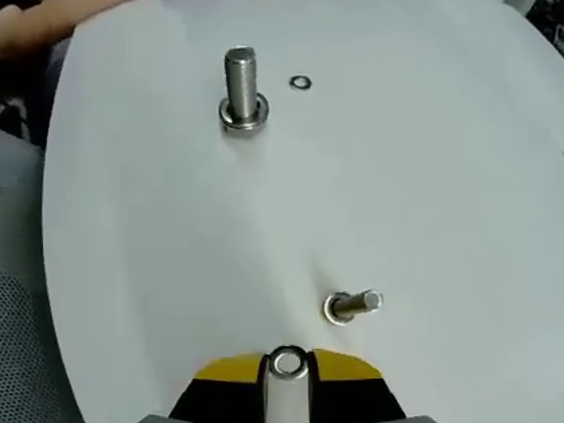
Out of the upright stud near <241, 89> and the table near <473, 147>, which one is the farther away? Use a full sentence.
Of the upright stud near <241, 89> and the table near <473, 147>, the one farther from the camera is the table.
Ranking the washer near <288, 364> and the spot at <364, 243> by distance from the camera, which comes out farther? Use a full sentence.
Of the washer near <288, 364> and the spot at <364, 243>, the one sitting further away is the spot at <364, 243>.
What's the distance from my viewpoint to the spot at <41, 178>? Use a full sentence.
Looking through the camera, the spot at <41, 178> is about 8.0 inches away.
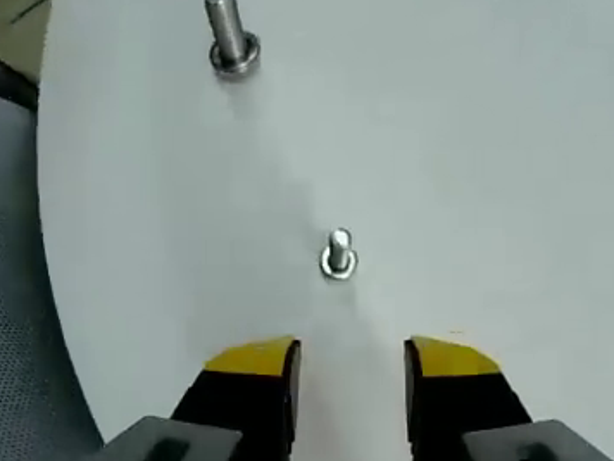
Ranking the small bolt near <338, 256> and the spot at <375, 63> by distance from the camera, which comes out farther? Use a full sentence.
Of the small bolt near <338, 256> and the spot at <375, 63>, the one sitting further away is the spot at <375, 63>.
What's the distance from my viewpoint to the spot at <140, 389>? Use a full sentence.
Looking through the camera, the spot at <140, 389> is about 7.5 inches away.
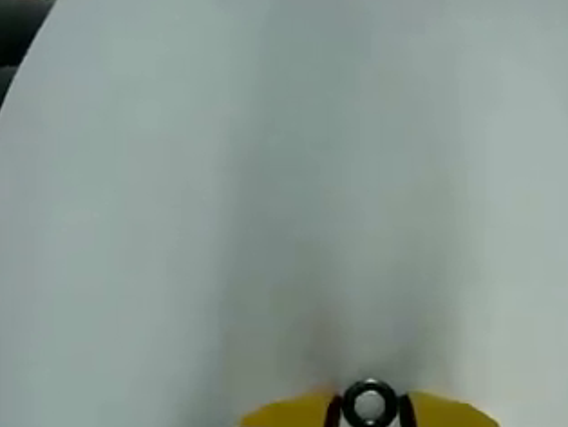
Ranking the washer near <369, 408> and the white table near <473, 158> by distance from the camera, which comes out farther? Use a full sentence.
Of the washer near <369, 408> and the white table near <473, 158>, the one sitting further away is the white table.
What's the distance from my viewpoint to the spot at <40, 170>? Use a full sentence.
Looking through the camera, the spot at <40, 170> is about 7.1 inches away.
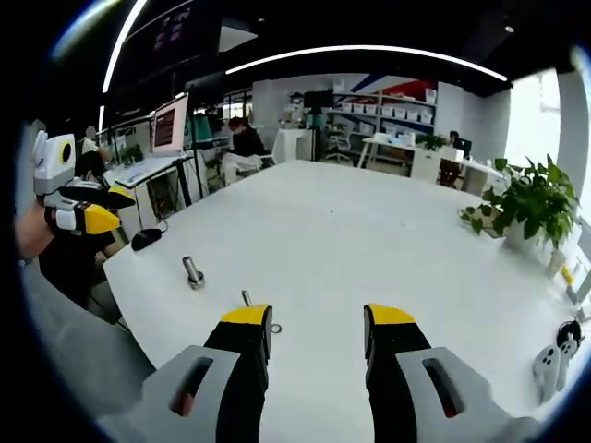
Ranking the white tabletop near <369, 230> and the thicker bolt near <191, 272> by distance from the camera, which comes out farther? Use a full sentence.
Of the white tabletop near <369, 230> and the thicker bolt near <191, 272>, the one sitting further away is the white tabletop.
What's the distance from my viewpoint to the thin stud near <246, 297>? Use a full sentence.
Looking through the camera, the thin stud near <246, 297> is about 10.0 inches away.
